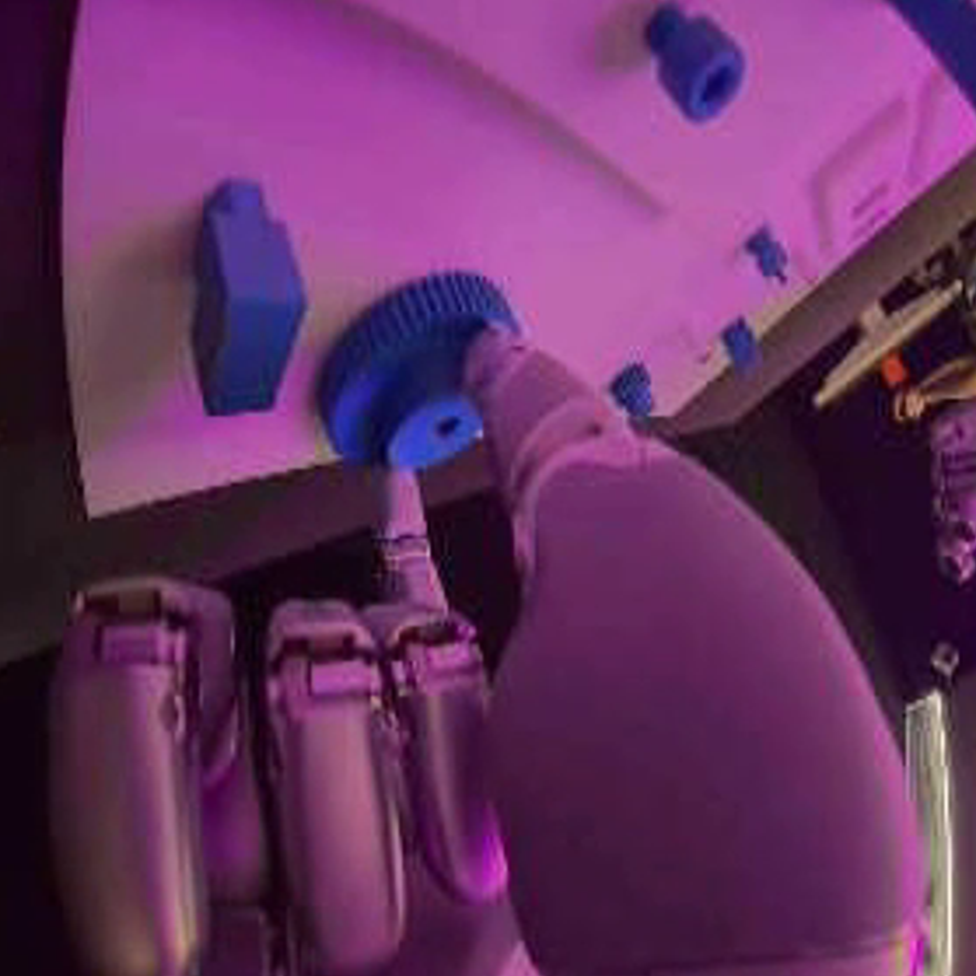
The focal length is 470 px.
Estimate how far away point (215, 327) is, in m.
0.055
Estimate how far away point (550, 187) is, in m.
0.097
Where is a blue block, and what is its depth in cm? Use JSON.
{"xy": [250, 295], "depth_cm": 5.2}
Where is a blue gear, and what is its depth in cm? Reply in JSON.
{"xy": [390, 390], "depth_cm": 11.2}
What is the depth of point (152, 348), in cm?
7.2
